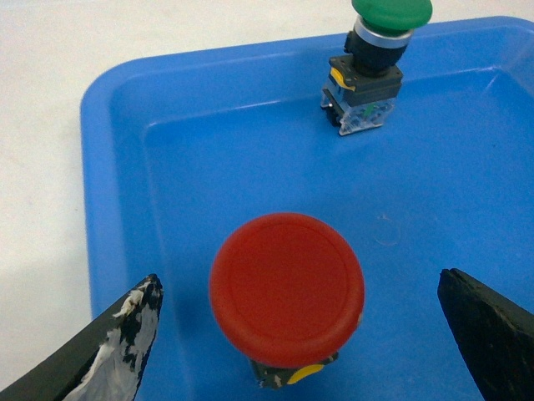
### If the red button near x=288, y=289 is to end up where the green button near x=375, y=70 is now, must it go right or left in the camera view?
right

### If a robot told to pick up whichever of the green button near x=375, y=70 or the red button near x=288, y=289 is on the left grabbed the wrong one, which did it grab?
the green button

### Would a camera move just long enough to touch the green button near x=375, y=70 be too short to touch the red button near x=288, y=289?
no

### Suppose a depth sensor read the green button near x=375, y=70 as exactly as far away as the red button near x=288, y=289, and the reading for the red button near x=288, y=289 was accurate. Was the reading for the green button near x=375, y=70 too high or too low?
too low

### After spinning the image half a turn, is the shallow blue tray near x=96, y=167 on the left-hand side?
no

